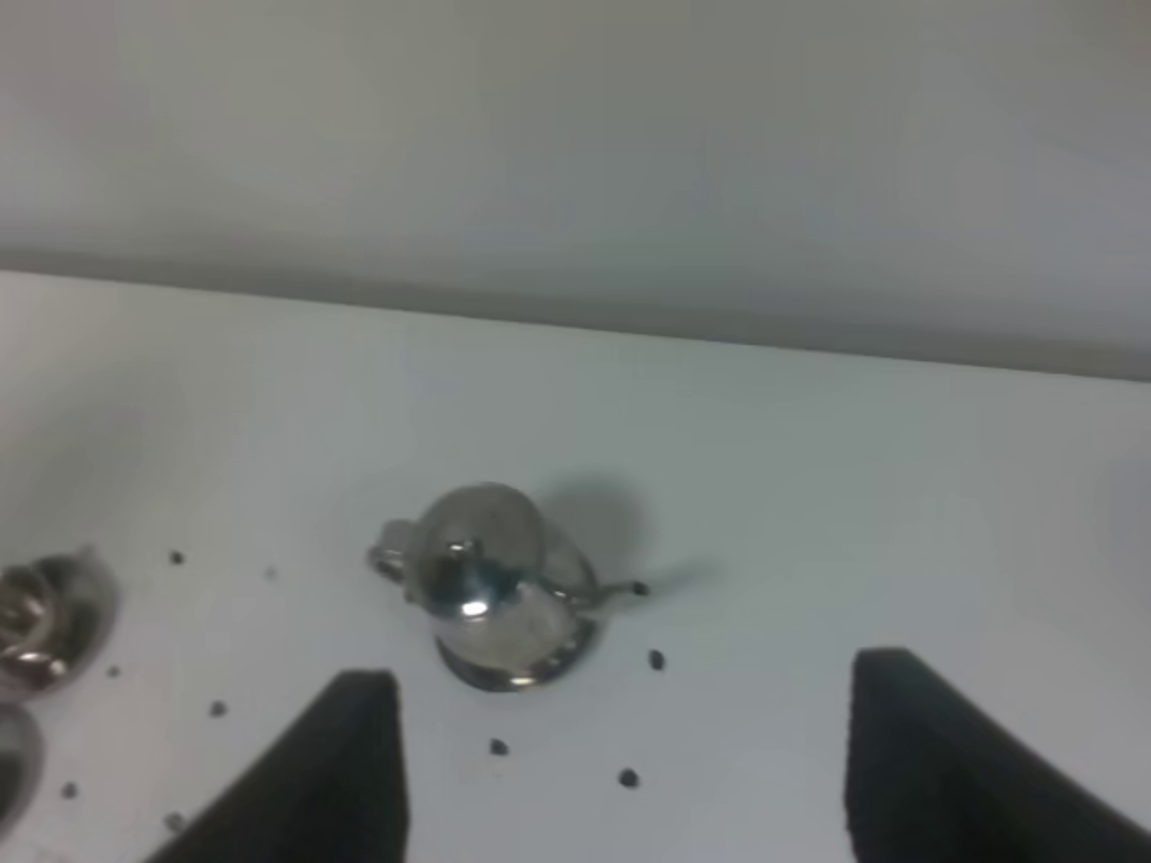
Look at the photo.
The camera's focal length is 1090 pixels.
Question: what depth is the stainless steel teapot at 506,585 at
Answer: About 20.0in

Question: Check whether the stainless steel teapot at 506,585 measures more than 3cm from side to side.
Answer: Yes

